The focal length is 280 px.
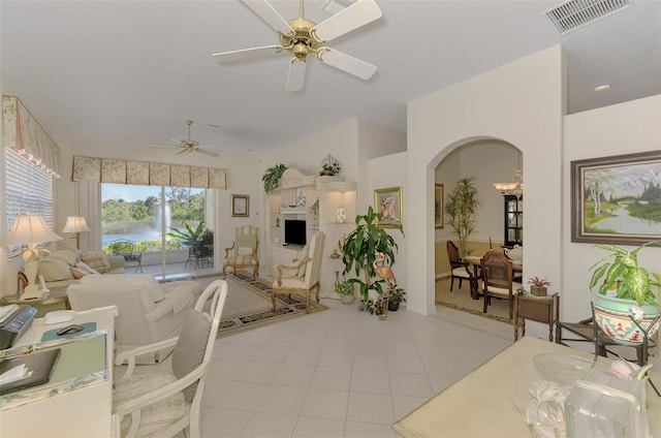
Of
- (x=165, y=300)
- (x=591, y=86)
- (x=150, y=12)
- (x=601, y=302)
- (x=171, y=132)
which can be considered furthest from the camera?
(x=171, y=132)

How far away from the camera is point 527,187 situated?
299 cm

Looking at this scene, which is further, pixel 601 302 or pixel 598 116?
pixel 598 116

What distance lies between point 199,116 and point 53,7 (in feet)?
7.93

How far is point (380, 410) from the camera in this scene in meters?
2.07

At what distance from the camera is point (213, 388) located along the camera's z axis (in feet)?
7.66

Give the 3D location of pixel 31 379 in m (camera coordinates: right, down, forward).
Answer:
(-1.05, 0.57, 0.99)

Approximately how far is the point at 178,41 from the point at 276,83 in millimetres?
1149

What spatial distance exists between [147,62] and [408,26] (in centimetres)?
265

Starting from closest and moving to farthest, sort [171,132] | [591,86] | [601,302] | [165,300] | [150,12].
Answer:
[601,302]
[150,12]
[165,300]
[591,86]
[171,132]

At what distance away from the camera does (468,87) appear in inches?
135

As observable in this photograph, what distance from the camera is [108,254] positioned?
6047 mm

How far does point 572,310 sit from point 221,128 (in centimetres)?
569

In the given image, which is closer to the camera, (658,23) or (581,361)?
(581,361)

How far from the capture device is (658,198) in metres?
2.30

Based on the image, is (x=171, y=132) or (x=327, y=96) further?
(x=171, y=132)

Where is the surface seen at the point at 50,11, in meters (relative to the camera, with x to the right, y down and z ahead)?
(-2.20, -1.62, 2.21)

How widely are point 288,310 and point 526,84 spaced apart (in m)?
4.04

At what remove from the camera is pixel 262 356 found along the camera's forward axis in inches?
113

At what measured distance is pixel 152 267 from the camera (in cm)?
652

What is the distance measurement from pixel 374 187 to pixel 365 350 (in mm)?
2713

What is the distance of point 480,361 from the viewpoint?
2.71m

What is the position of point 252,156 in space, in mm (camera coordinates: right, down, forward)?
(-2109, -1690, 7633)
